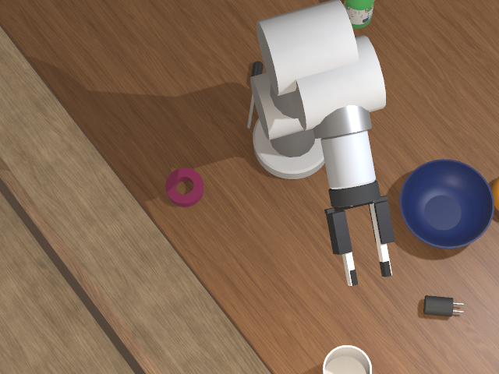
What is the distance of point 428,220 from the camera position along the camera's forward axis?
1.957 meters

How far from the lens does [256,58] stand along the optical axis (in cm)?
207.1

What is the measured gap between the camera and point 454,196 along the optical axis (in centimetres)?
197.0

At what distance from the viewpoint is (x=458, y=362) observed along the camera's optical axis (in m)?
1.879

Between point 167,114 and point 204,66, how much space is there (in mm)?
112

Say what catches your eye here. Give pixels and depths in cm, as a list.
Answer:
- plug (440,306): 188.3 cm
- bowl (447,203): 196.6 cm

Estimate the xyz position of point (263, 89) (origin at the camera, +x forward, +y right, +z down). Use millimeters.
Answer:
(1788, 21, -151)

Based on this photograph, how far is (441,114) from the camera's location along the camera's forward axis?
202.6cm

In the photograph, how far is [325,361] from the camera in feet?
5.928

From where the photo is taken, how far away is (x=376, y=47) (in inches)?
81.60

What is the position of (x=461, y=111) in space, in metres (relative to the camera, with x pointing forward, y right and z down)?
(2.027, 0.372, -0.132)

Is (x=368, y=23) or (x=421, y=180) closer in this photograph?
(x=421, y=180)

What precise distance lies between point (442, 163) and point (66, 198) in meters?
1.157

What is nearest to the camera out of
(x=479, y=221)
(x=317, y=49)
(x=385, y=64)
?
(x=317, y=49)

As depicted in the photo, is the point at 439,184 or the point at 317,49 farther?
the point at 439,184

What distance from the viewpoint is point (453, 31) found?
2.079 metres

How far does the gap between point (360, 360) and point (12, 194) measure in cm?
61.8

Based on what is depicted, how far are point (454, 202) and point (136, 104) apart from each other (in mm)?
578
